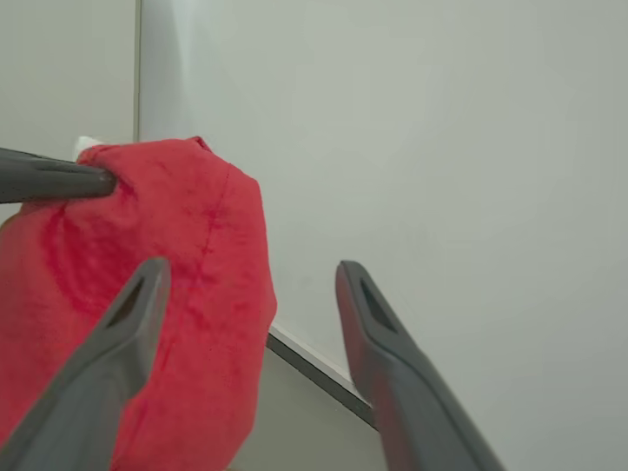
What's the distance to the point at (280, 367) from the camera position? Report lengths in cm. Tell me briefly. Close to 90.5 cm.
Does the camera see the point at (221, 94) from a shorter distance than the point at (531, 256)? nope
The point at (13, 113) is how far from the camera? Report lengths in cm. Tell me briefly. Depth: 63.5 cm.
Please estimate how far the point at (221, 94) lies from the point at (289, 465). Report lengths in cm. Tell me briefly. Close to 73.4 cm.
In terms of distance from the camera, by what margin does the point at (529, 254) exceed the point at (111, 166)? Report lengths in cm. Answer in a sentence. It's 41.5 cm deeper.
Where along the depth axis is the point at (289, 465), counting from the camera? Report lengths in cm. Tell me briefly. Somewhere near 69.2 cm.
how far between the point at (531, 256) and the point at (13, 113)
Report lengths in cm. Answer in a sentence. The distance is about 80.5 cm.
